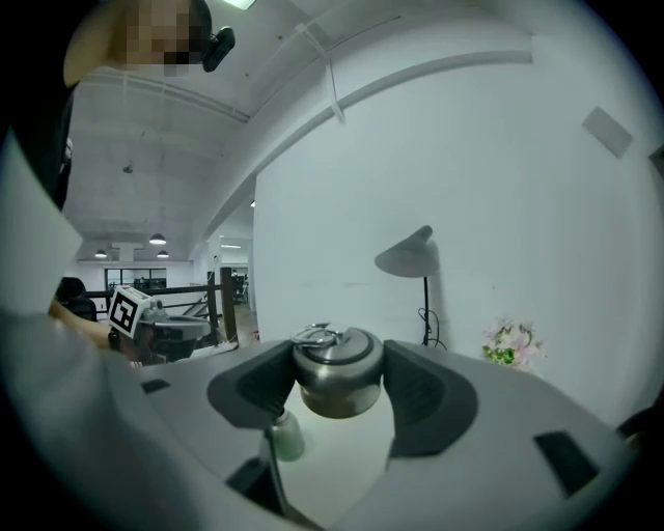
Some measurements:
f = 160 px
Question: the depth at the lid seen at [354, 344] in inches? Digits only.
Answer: 3.3

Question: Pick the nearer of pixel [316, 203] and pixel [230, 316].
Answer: pixel [316, 203]

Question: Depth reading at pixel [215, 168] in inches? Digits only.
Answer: 110.0

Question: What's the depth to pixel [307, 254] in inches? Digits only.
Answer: 35.7

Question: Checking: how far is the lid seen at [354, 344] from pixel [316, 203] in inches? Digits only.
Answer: 35.2

